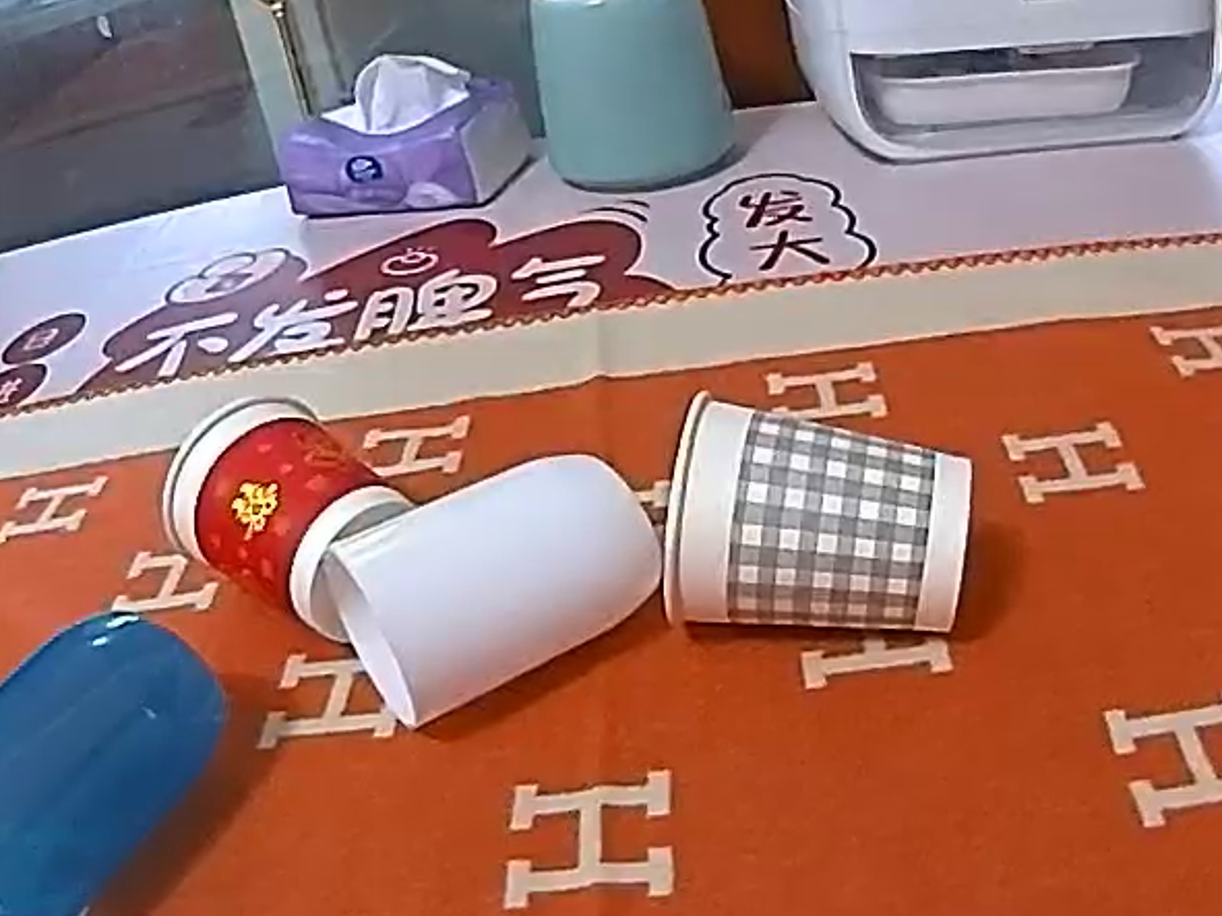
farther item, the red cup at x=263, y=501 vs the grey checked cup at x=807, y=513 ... red cup
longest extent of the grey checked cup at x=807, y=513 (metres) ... 0.089
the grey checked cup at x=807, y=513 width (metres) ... 0.062
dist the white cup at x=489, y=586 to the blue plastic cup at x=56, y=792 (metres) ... 0.140
